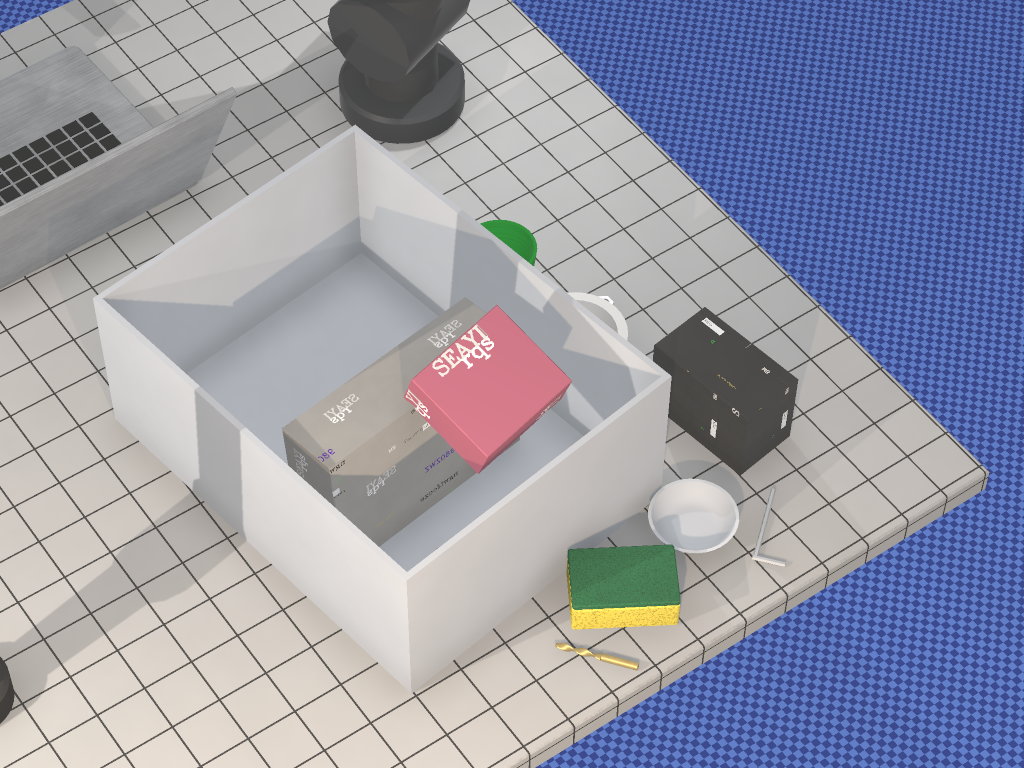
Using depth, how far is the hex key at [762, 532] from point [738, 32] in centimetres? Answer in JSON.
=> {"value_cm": 154}
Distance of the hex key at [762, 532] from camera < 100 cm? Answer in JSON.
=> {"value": false}
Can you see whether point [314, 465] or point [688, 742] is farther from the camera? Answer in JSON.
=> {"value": "point [688, 742]"}
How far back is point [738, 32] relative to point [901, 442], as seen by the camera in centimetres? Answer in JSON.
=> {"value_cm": 133}
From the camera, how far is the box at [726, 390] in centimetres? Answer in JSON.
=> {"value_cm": 227}
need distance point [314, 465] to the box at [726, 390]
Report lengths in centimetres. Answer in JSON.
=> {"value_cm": 38}
